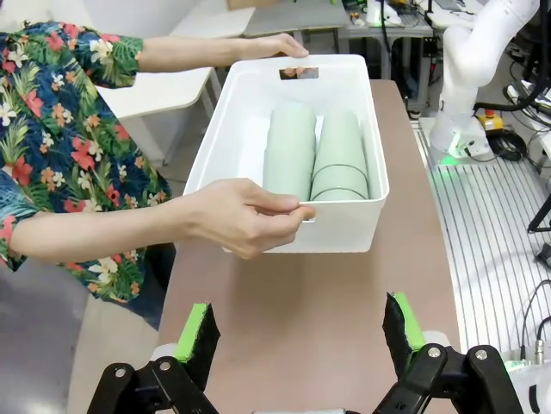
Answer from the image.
The camera sees the surface at (185,19) at a depth of two hundred eleven centimetres.
Weighing the surface at (497,59) against the surface at (304,159) for camera distance, the nearer is the surface at (304,159).
The surface at (303,69) sits fifty-six centimetres from the camera.
Taking the surface at (351,354) as the reference, the surface at (110,325) is farther away by one hundred eight centimetres.
Measured from the camera, the surface at (272,395) is forty-nine centimetres away.
The real-world distance between the surface at (497,59) and the surface at (272,395) is approximately ninety-two centimetres.
